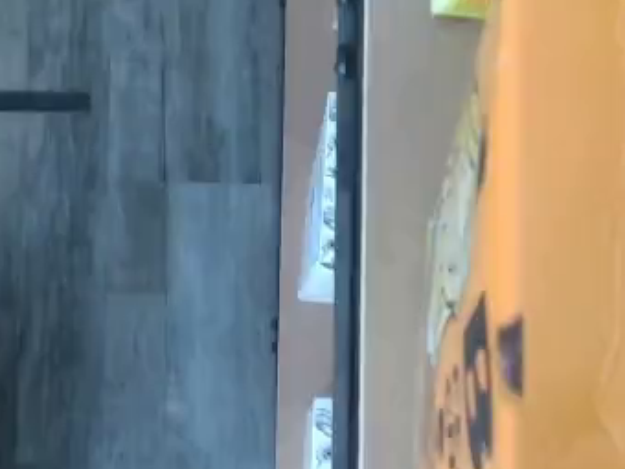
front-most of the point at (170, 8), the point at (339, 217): point at (339, 217)
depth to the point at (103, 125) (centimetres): 101.3
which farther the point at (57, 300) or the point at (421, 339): point at (57, 300)
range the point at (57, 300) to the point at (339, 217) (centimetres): 70.3
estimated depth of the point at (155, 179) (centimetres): 100.6
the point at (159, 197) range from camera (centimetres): 100.3
